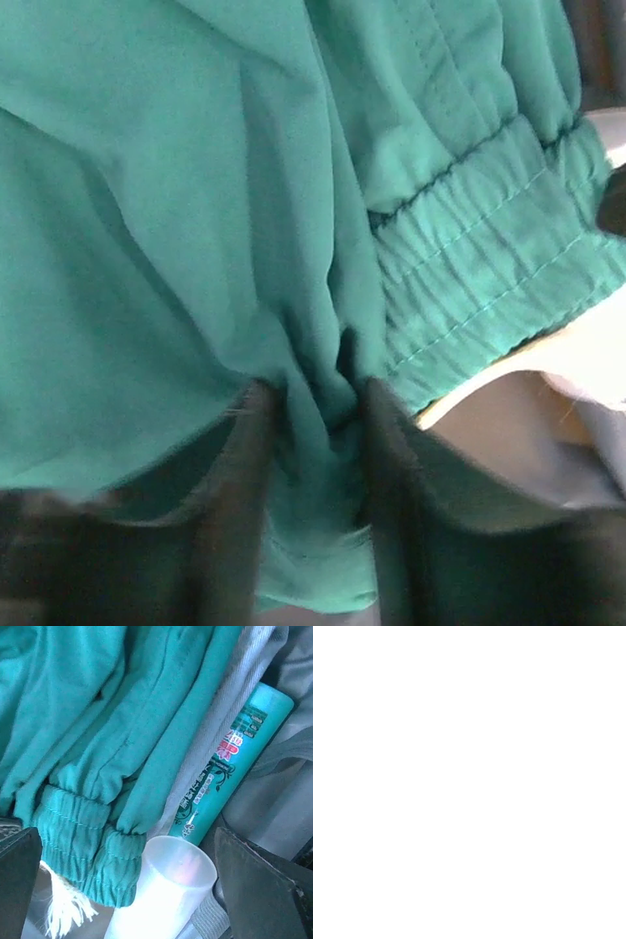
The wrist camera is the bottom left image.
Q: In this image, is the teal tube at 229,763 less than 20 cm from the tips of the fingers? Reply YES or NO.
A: YES
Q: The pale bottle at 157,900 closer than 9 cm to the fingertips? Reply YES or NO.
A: YES
